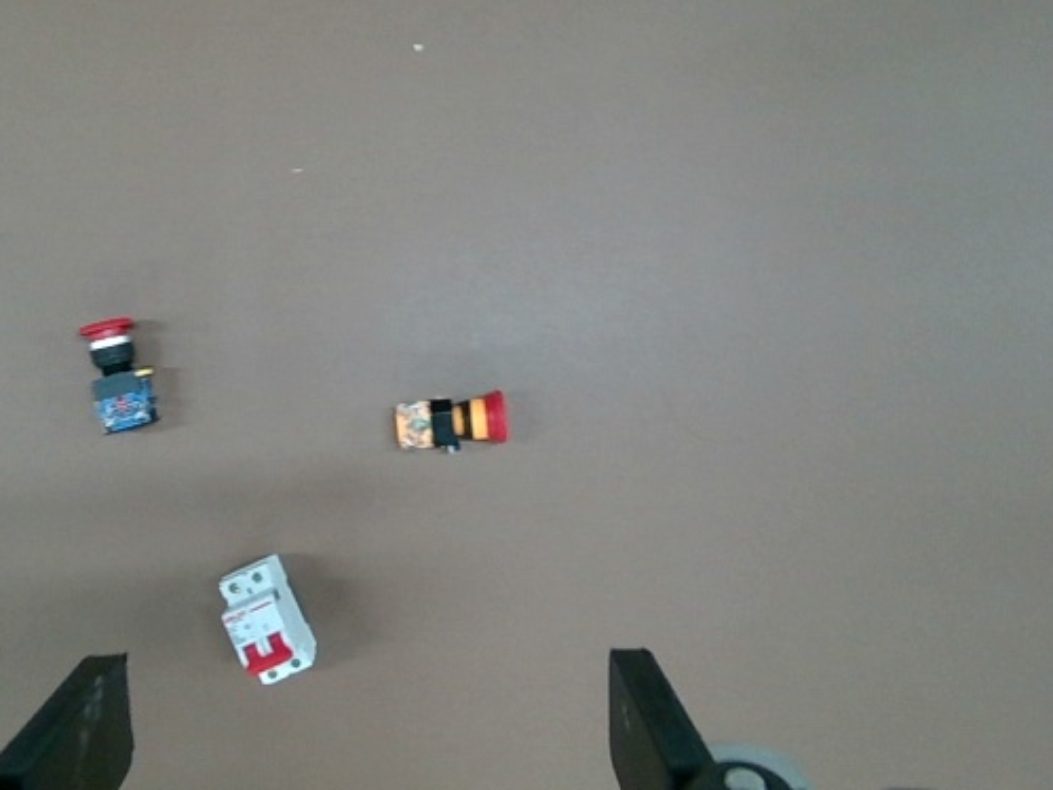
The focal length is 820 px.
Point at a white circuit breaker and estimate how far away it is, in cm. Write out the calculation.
Pixel: (264, 624)
Opposite edges: (241, 570), (289, 676)
Size in pixels = √((289 - 241)² + (676 - 570)²) = 116 px
Actual size ≈ 7.8 cm
Distance = focal length × actual size / size in pixels = 820 × 7.8 / 116 = 55.1 cm
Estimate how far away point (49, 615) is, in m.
0.593
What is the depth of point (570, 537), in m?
0.599
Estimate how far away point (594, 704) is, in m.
0.598
